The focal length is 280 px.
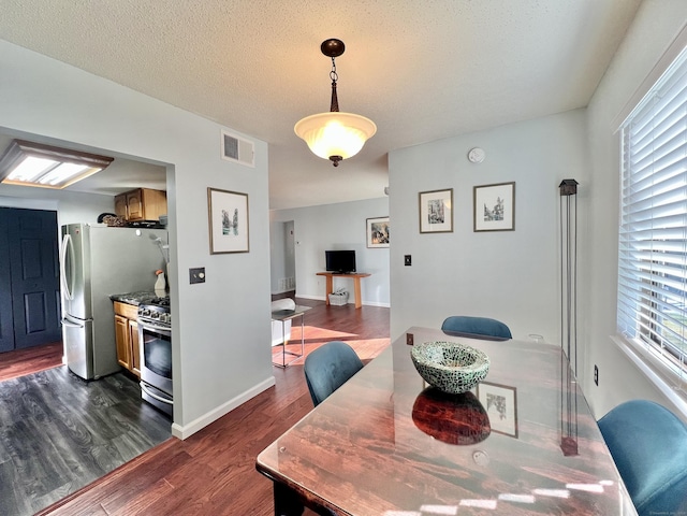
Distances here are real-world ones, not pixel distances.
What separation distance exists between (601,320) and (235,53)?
2.75 m

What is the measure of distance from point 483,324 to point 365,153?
2037 mm

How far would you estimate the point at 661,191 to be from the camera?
1.20 metres

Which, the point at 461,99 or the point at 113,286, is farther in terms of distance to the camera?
the point at 113,286

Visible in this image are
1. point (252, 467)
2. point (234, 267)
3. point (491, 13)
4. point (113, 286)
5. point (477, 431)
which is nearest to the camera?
point (477, 431)

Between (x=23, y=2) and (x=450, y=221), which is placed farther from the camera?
(x=450, y=221)

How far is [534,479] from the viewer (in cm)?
67

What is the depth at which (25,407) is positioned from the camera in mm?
2381

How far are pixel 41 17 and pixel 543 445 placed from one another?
244 cm

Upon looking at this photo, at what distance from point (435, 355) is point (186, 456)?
1769mm

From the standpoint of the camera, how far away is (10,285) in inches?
145

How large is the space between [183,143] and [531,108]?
8.46 ft

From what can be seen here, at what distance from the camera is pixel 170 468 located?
68.6 inches

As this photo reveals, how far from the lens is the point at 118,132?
1682mm

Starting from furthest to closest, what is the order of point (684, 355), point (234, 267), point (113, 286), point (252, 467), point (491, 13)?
point (113, 286) > point (234, 267) > point (252, 467) > point (491, 13) > point (684, 355)

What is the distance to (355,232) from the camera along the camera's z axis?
21.1 feet

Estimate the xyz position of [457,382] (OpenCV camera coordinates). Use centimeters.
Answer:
(42, 46, 103)

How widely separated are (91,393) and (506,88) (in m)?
4.23

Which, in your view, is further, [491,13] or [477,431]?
[491,13]

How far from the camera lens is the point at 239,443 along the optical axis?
1.96m

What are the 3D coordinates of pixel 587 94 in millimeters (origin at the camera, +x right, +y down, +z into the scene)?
(1669, -1119, 1919)

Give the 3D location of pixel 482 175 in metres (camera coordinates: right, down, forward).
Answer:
(1.24, -0.73, 2.51)

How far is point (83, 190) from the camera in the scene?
12.0 feet
